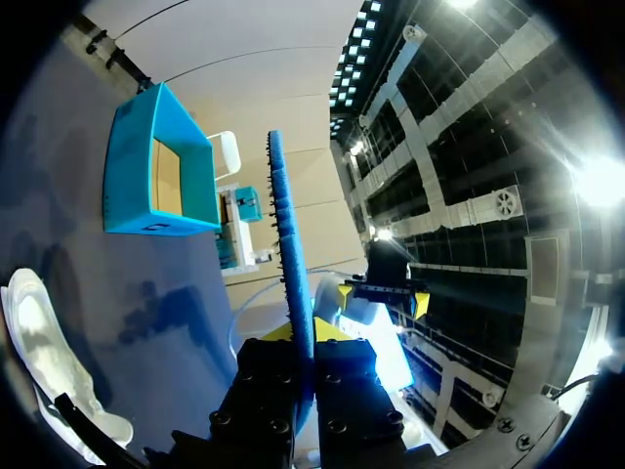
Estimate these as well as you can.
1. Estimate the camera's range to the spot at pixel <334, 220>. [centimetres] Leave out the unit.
237.7
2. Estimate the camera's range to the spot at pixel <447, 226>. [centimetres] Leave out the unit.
414.7
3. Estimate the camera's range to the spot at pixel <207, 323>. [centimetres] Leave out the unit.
62.6
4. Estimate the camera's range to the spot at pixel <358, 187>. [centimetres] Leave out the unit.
728.0
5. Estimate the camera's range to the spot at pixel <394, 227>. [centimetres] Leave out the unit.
621.1
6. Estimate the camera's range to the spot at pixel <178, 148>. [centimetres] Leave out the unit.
53.9
